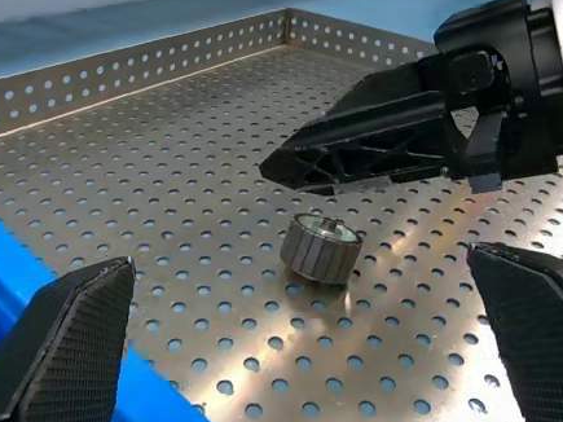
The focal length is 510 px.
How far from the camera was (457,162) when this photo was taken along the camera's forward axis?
175 mm

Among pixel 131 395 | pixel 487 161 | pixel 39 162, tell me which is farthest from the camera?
pixel 39 162

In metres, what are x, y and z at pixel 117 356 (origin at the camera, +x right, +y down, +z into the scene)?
(-0.030, 0.026, 0.092)

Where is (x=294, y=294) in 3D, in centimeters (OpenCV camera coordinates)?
(0.6, 3.9, 23.9)

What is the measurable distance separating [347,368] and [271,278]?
0.058 metres

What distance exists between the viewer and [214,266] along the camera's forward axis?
0.249m

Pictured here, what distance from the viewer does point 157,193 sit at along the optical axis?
296 mm

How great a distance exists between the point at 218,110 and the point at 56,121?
12.0 cm

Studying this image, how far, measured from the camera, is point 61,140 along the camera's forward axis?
339 millimetres

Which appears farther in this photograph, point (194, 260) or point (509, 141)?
point (194, 260)

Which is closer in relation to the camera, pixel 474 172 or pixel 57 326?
pixel 57 326

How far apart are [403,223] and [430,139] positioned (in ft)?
0.409

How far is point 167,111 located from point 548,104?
0.937ft

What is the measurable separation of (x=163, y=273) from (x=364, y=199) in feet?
0.429

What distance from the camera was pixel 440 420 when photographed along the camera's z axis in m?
0.194

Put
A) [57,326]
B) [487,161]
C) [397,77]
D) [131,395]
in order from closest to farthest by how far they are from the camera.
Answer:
[57,326]
[131,395]
[487,161]
[397,77]

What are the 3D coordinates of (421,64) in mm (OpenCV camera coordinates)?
(49, -52, 181)

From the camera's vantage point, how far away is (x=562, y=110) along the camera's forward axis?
0.158 meters

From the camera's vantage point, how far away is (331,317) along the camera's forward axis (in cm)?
22.9

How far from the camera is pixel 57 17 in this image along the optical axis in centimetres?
53.7

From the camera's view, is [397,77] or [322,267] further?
[322,267]

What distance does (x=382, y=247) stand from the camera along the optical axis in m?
0.275

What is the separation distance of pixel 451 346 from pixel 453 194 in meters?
0.123
